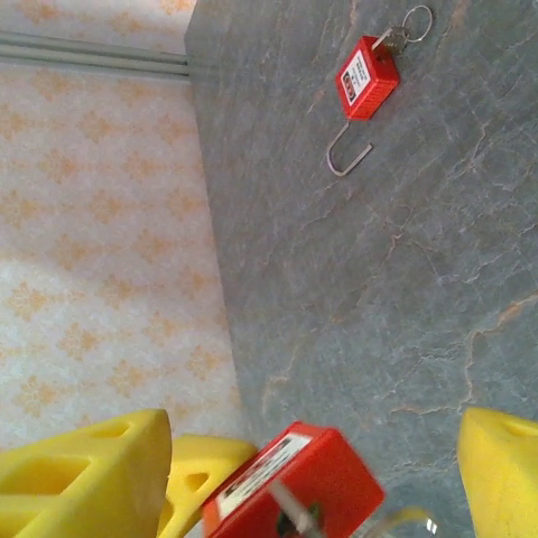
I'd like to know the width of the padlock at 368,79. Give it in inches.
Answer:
1.9 inches
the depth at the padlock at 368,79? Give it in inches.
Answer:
12.0 inches
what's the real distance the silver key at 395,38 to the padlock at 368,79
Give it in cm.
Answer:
3.0 centimeters
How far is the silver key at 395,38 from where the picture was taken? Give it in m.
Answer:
0.290 meters
